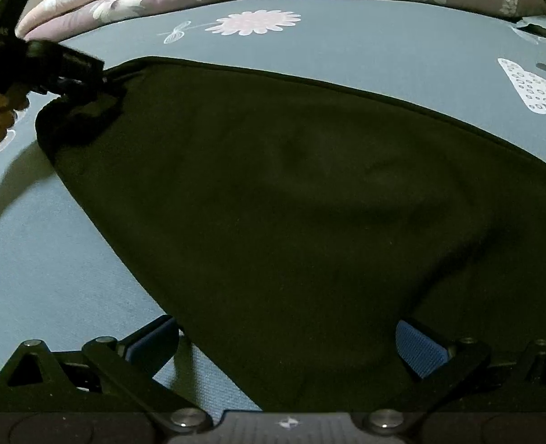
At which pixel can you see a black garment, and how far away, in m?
(300, 212), 0.187 m

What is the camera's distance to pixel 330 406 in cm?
12.2

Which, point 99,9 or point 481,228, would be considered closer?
point 481,228

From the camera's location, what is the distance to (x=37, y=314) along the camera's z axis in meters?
0.17

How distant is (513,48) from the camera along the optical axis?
353 mm

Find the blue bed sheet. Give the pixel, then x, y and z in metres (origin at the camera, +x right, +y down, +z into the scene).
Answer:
(390, 49), at (0.135, -0.205, 0.341)

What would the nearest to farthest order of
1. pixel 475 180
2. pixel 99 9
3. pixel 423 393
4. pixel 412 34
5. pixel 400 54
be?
1. pixel 423 393
2. pixel 475 180
3. pixel 400 54
4. pixel 412 34
5. pixel 99 9

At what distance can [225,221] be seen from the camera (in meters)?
0.19

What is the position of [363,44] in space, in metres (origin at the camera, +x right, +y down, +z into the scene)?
(0.105, -0.215, 0.355)

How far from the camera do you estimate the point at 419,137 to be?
0.699 feet

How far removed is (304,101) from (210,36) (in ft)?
0.91

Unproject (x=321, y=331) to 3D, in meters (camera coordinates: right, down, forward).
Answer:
(0.021, 0.049, 0.143)

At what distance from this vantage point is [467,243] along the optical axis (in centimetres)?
15.5

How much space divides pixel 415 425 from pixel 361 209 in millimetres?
138

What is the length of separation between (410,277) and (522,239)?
7.5 cm

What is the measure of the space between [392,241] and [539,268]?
8.6 cm

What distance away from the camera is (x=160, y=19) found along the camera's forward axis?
62.2 cm

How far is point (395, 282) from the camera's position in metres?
0.15

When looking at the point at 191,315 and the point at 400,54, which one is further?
the point at 400,54
